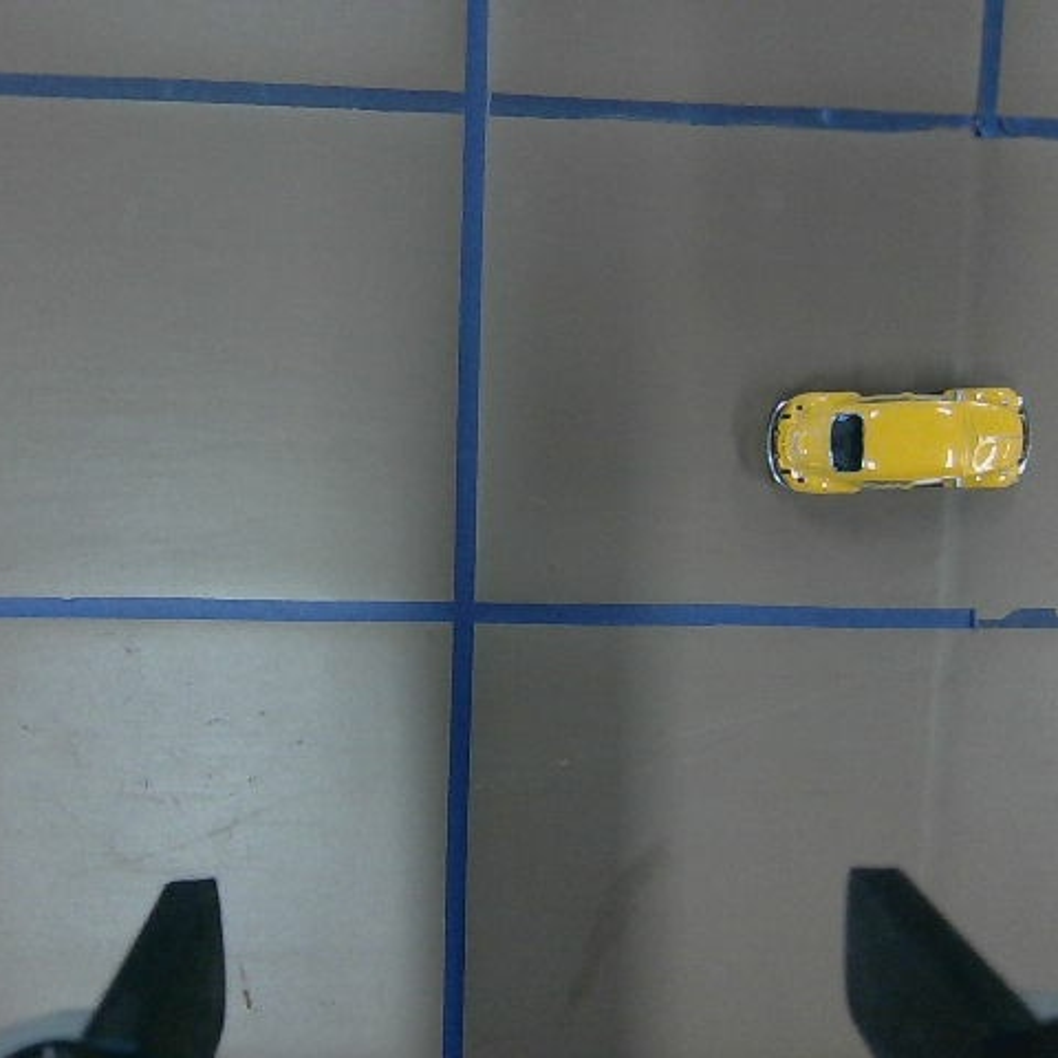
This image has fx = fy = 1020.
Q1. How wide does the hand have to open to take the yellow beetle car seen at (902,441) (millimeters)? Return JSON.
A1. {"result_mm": 43}

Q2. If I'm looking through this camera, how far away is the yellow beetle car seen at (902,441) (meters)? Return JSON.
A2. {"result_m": 0.461}

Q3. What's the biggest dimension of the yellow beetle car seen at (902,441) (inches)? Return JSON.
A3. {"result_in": 4.7}

